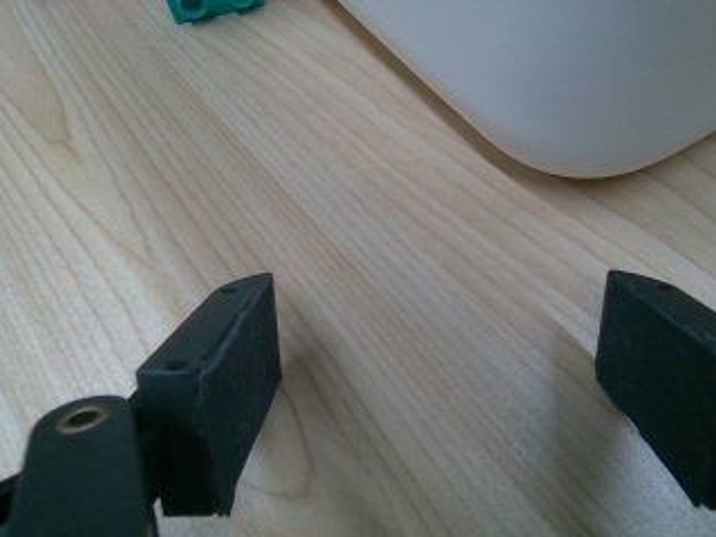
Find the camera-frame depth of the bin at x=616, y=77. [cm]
That's 9.7 cm.
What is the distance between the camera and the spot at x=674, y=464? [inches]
About 2.6 in from the camera.
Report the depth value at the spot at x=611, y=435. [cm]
Roughly 9.5 cm.
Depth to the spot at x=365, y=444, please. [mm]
98 mm from the camera.
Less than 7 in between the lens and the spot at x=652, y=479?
yep
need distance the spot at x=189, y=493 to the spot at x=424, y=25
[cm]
I get 11.8 cm.
